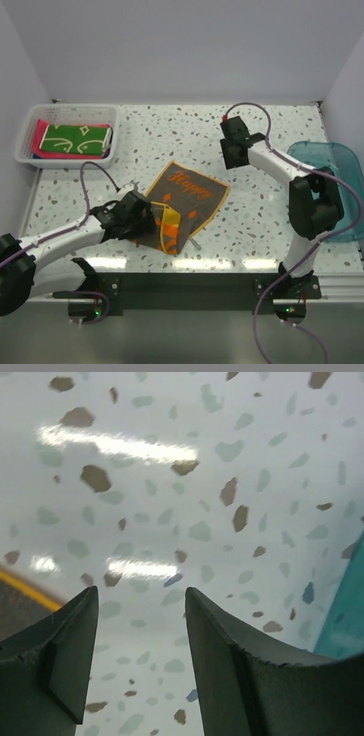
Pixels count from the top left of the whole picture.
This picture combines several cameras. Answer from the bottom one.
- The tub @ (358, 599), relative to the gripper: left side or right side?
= right
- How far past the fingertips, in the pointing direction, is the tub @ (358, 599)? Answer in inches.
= 2.2
